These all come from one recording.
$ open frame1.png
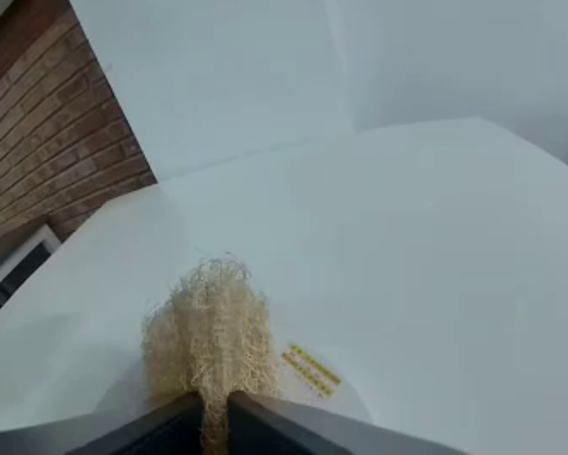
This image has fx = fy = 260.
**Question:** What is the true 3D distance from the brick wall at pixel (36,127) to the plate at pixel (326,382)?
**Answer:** 1005 millimetres

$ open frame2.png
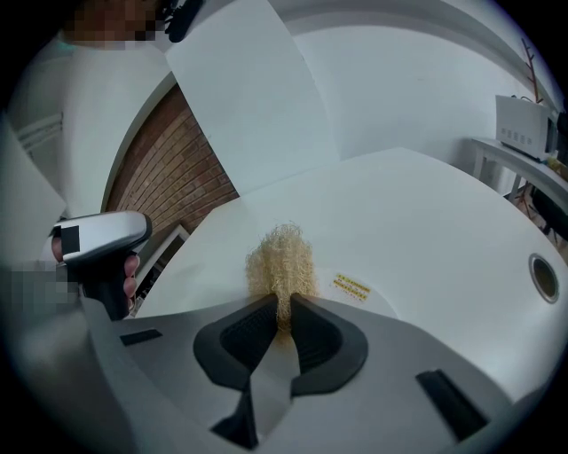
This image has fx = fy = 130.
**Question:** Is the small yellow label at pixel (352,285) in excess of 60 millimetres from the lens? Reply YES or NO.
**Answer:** YES

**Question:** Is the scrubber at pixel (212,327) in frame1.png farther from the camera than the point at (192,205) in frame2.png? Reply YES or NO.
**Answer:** NO

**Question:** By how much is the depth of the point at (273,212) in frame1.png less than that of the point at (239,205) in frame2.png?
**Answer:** 148 millimetres

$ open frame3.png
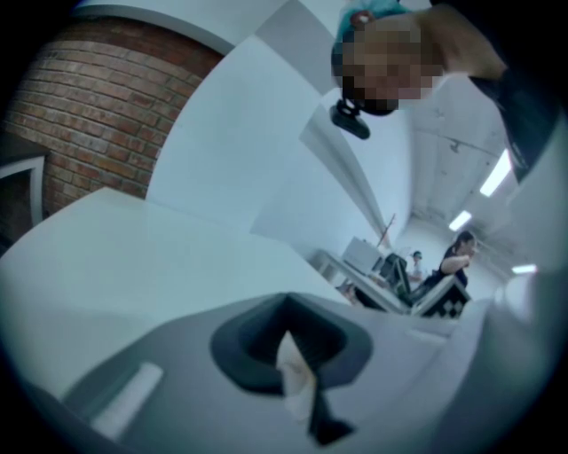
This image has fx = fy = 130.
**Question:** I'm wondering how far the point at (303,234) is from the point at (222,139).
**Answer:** 811 millimetres

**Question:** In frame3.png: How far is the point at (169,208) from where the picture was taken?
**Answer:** 347 millimetres

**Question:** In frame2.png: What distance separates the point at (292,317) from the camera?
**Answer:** 97 millimetres

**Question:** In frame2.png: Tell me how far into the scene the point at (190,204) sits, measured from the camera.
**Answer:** 774 millimetres

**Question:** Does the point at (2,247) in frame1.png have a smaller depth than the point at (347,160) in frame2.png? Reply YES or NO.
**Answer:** NO

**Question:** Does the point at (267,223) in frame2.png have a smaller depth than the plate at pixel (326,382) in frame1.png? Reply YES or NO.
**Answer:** NO

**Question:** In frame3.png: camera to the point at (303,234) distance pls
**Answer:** 1018 millimetres

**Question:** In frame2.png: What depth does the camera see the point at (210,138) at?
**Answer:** 382 millimetres

